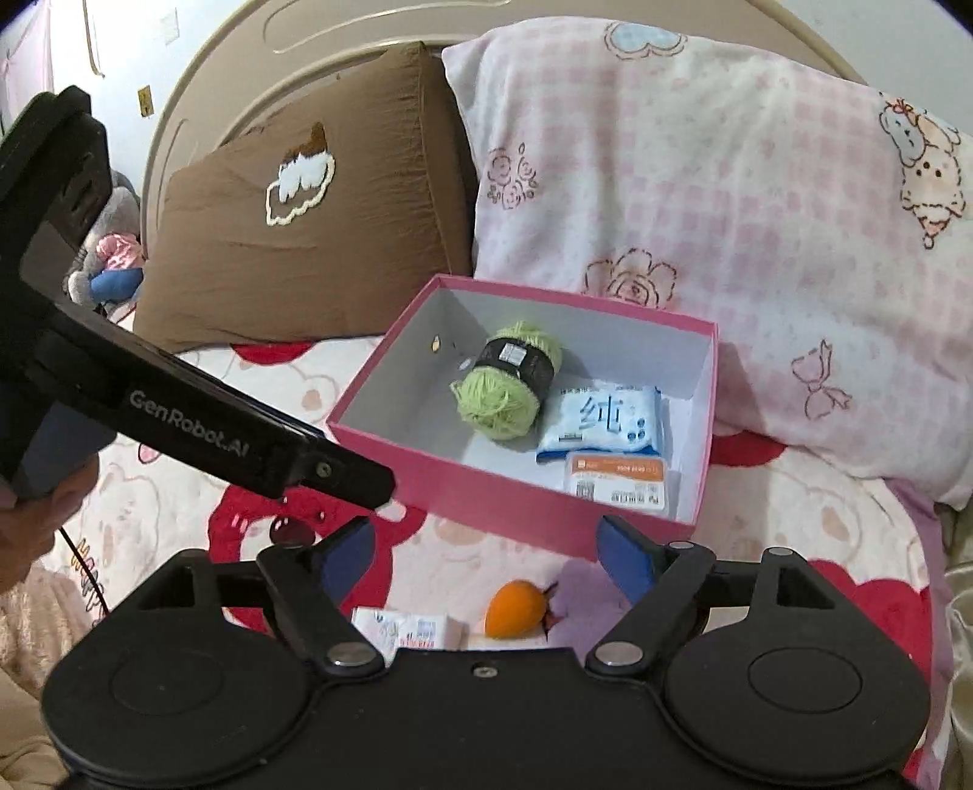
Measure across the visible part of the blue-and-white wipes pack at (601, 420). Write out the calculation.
Physical size ≈ 11.5 cm
Endpoints: (541, 424), (661, 418)
Size in pixels = √((661 - 541)² + (424 - 418)²) = 120 px
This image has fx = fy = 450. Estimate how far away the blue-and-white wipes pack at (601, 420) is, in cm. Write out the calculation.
Depth = focal length · physical size / size in pixels = 450 · 11.5 / 120 = 43.1 cm
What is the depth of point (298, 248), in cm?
51.0
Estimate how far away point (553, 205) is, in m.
0.408
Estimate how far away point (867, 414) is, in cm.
30.9
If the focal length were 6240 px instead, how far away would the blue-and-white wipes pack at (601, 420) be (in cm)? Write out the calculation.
Depth = focal length · physical size / size in pixels = 6240 · 11.5 / 120 = 598.0 cm
